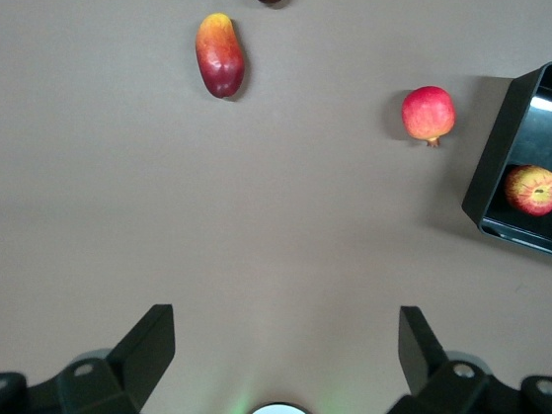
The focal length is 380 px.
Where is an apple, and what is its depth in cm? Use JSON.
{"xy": [532, 190], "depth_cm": 55.0}
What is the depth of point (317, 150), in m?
0.618
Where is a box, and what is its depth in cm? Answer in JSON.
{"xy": [500, 152], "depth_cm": 53.8}
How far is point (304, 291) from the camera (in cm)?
66.0
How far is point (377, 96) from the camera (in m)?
0.599
